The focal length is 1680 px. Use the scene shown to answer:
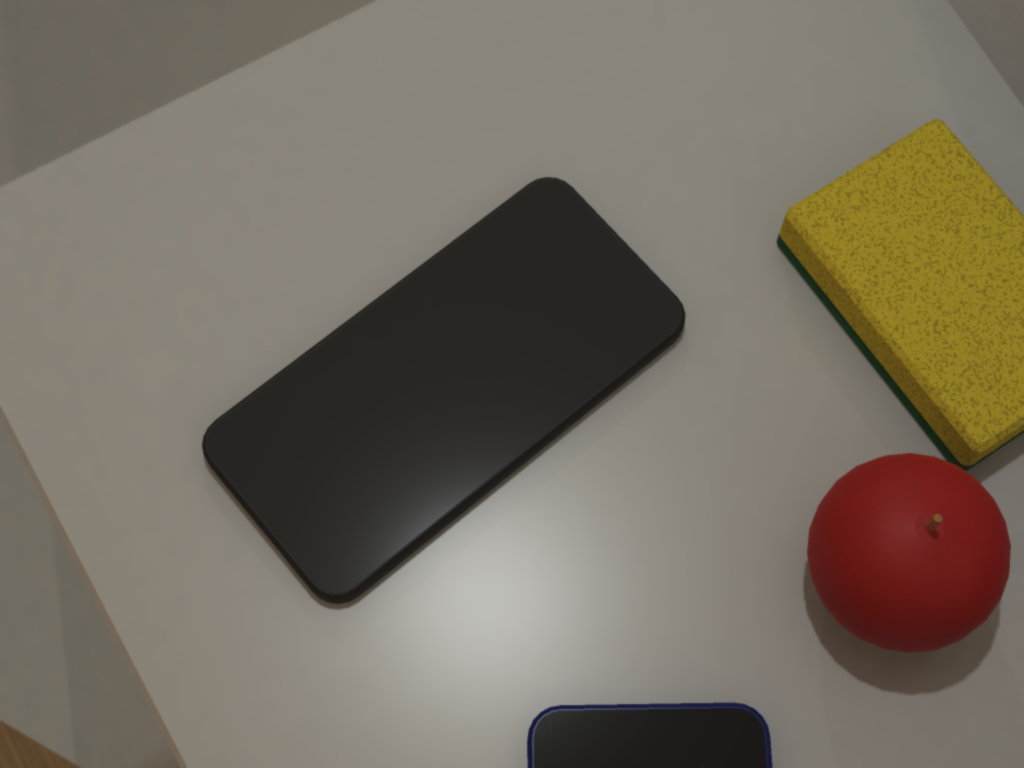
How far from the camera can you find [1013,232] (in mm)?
565

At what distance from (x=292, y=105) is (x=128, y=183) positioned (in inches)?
2.57

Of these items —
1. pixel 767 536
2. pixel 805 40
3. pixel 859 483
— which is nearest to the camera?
pixel 859 483

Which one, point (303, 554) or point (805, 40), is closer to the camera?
point (303, 554)

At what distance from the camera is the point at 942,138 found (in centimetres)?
57.8

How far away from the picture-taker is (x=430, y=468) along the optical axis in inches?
21.73

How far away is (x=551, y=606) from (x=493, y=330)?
0.314 ft

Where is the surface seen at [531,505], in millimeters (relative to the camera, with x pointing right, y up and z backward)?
(6, -40, -556)

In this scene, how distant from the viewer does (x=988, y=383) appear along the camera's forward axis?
1.792 feet

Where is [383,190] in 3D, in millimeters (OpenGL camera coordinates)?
(-46, 69, -597)

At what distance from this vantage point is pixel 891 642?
1.664 feet

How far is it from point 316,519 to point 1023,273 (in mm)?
248

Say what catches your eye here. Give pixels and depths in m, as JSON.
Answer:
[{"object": "sponge", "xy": [925, 284], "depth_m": 0.558}]

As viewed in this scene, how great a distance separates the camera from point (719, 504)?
21.92 inches

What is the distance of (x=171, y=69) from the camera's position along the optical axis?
1.689m

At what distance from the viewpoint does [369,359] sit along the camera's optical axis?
565 millimetres

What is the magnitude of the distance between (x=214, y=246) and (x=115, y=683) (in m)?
0.967

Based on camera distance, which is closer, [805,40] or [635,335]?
[635,335]
